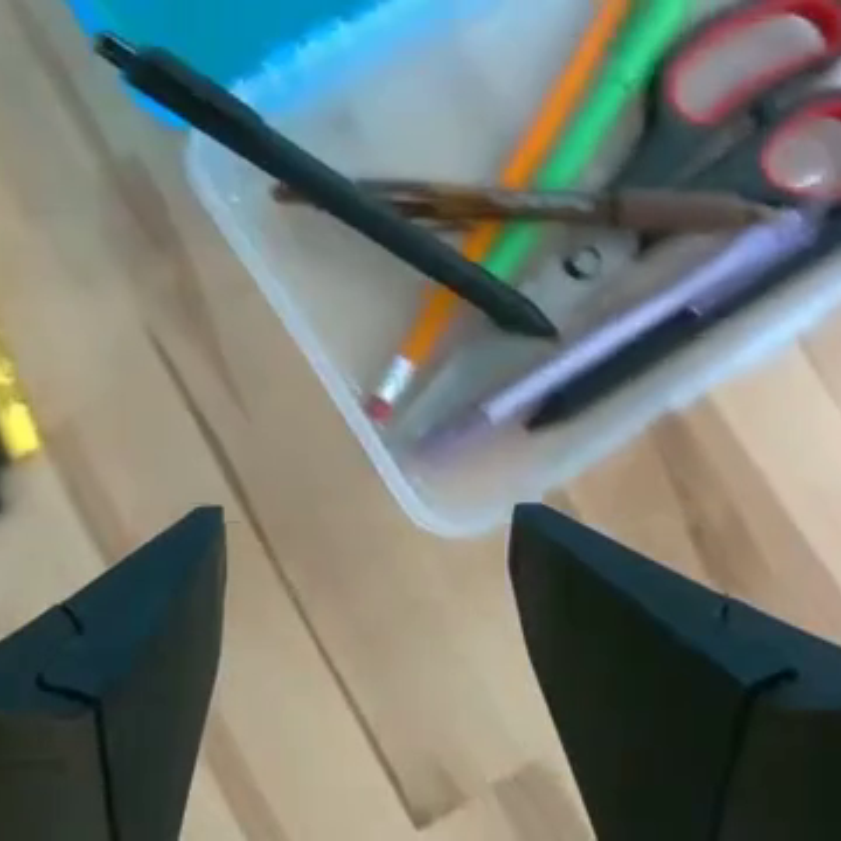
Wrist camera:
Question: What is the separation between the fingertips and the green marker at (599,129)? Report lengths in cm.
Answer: Roughly 17.7 cm

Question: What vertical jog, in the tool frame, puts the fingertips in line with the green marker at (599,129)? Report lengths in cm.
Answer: Up 5.8 cm

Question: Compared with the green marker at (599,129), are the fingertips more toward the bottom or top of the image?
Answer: Bottom

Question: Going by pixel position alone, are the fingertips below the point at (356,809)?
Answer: No

